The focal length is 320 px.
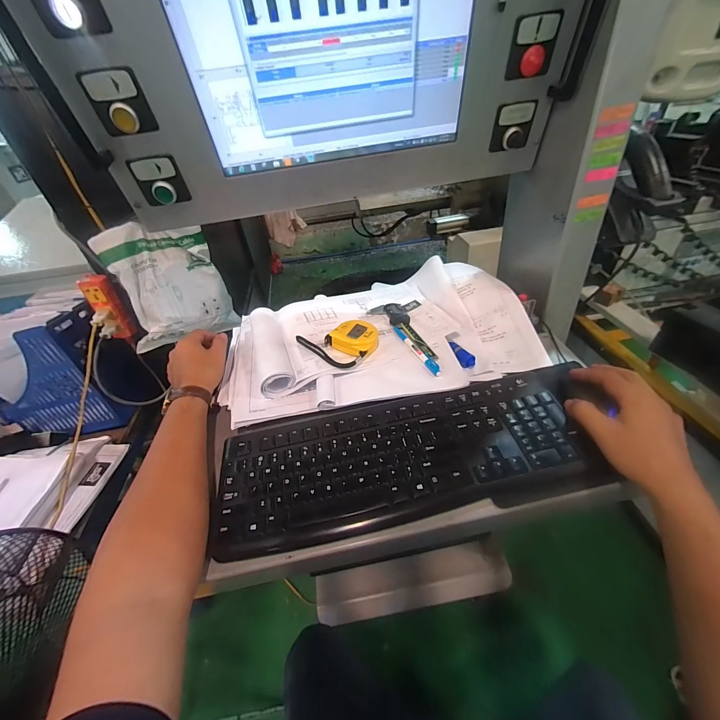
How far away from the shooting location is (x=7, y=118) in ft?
1.882

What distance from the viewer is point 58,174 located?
2.140ft

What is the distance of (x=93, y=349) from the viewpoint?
757 millimetres

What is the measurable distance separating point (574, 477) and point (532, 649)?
3.614 ft

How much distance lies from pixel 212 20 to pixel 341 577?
4.450 feet

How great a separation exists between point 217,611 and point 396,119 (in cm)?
156.2

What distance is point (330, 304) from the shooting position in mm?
628

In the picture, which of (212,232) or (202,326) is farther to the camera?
(212,232)

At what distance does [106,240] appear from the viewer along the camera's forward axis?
644 millimetres

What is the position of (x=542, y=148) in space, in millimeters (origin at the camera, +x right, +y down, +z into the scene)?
(289, -334, 504)

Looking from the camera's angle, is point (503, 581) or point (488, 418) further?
point (503, 581)

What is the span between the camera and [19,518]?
25.67 inches

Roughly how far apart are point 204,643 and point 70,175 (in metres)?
1.444

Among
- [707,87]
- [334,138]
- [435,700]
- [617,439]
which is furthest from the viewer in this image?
[707,87]

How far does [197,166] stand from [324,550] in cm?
51.0

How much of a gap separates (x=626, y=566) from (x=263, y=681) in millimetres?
1200

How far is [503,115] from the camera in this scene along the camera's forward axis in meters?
0.458

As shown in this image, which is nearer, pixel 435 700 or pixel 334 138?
pixel 334 138

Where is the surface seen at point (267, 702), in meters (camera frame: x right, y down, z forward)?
(-0.300, 1.112, 1.035)

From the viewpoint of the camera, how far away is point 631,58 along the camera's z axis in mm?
380

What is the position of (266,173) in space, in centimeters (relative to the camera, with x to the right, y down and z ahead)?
(-13.6, -27.1, 46.1)

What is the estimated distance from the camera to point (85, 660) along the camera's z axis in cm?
23.4

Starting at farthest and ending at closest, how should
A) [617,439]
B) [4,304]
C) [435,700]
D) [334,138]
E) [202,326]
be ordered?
1. [4,304]
2. [435,700]
3. [202,326]
4. [334,138]
5. [617,439]
